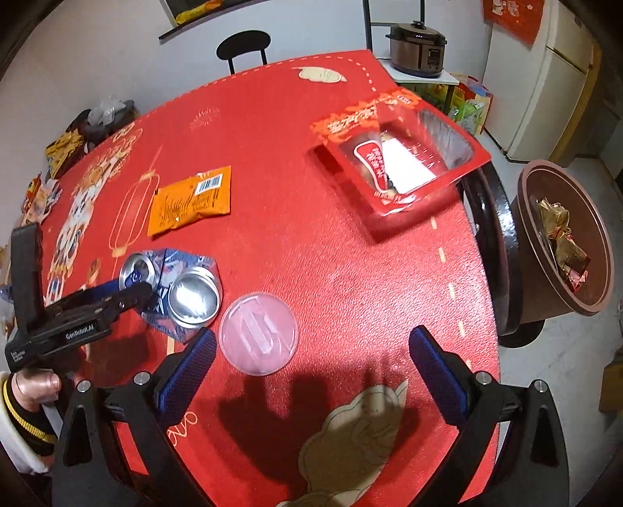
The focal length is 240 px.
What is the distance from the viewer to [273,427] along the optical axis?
152mm

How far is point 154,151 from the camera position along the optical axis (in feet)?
1.141

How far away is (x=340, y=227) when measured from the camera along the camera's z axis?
210 millimetres

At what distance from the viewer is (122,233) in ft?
0.902

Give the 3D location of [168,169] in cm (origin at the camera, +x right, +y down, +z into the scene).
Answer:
(-22.2, -14.0, 30.8)

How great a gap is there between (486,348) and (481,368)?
0.053 feet

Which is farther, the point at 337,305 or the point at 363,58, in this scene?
the point at 363,58

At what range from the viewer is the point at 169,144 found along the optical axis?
34.3 centimetres

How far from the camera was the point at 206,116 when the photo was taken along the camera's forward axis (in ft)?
1.157

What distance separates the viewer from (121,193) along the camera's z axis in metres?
0.321

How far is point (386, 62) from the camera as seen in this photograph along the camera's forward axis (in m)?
0.894

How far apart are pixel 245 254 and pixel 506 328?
9.80 inches

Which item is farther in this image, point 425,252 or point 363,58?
point 363,58

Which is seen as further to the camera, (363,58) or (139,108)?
(139,108)

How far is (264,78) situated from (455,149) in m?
0.406

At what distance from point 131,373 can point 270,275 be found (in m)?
0.199

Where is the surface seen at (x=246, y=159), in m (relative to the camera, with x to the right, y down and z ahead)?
(-0.079, -0.124, 0.273)
